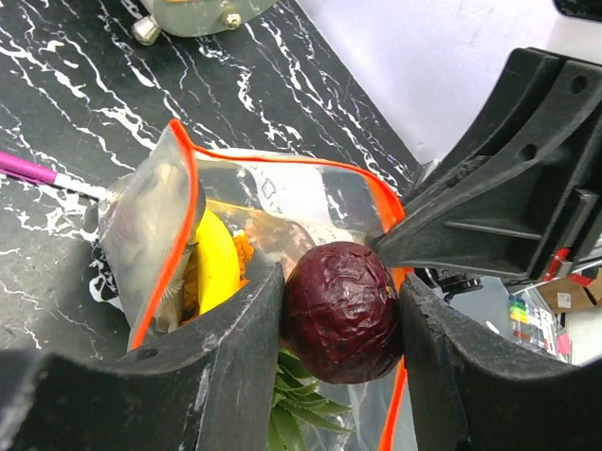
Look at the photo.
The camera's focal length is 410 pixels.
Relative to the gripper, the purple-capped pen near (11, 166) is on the left.
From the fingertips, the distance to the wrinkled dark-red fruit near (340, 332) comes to 2.8 cm.
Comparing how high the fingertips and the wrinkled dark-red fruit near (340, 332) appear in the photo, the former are higher.
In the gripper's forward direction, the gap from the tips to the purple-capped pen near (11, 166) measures 15.3 cm.
